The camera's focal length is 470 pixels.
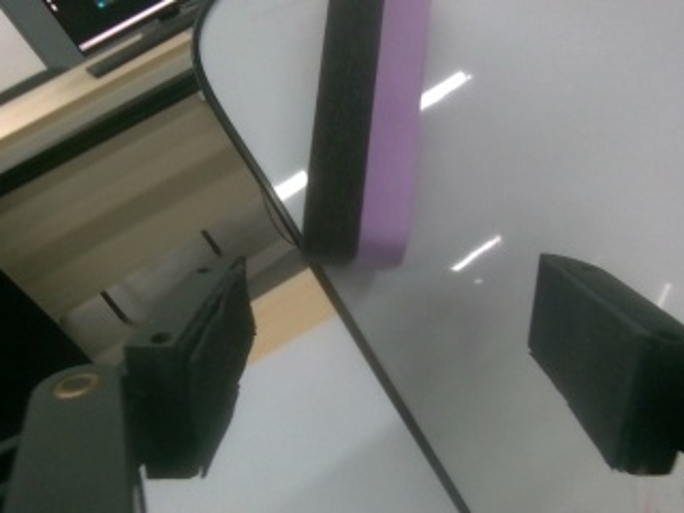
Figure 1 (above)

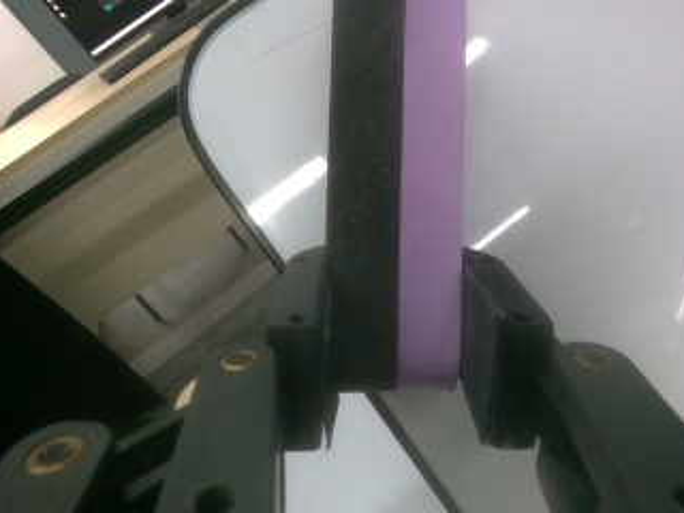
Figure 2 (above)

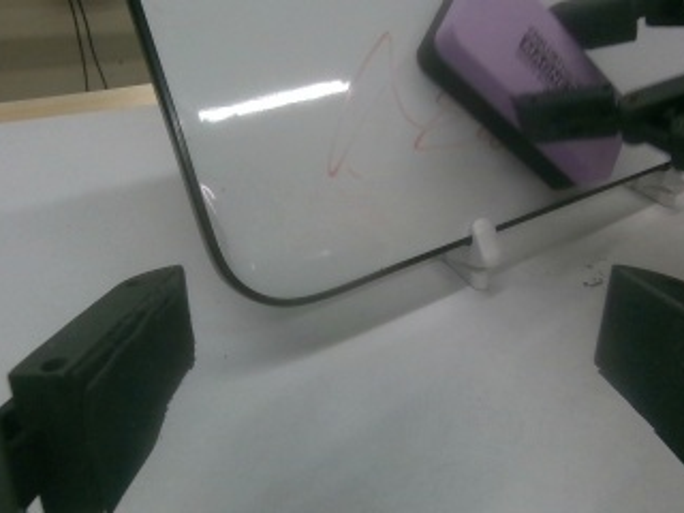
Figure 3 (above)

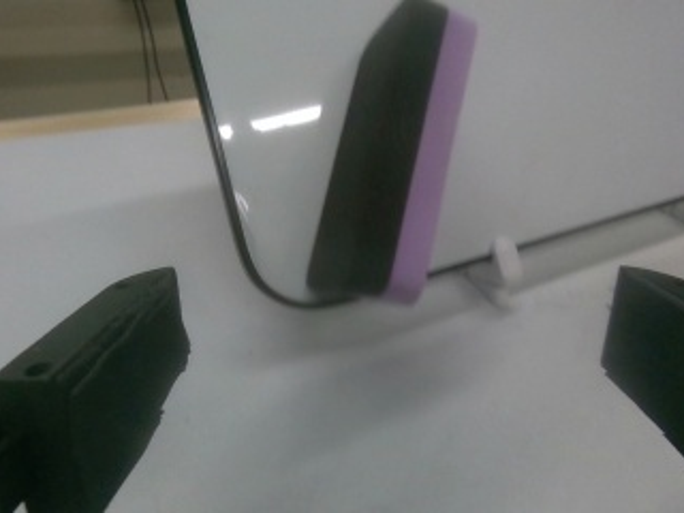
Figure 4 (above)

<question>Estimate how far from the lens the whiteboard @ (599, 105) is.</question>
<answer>The camera is 25.6 cm from the whiteboard @ (599, 105).</answer>
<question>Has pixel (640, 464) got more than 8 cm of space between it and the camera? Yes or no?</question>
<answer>Yes</answer>
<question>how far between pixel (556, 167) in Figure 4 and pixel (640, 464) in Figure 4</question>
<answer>Best guess: 14.4 cm.</answer>
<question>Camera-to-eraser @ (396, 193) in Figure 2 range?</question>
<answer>9.3 cm.</answer>
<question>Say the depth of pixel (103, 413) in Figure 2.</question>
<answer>I'd say 118.6 cm.</answer>
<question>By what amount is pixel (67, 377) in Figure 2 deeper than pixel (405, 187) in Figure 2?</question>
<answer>Roughly 100.2 cm farther from the camera.</answer>
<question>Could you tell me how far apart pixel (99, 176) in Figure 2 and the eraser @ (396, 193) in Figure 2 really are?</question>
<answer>It comes to 131.7 cm.</answer>
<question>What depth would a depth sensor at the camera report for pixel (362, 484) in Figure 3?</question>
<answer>Maybe 15.8 cm.</answer>
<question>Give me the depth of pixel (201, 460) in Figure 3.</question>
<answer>Maybe 16.1 cm.</answer>
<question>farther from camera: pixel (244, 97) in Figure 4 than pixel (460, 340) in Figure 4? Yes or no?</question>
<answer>No</answer>
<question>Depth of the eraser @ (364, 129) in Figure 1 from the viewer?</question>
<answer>Somewhere near 13.4 cm.</answer>
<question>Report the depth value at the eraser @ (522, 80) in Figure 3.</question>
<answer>Maybe 20.3 cm.</answer>
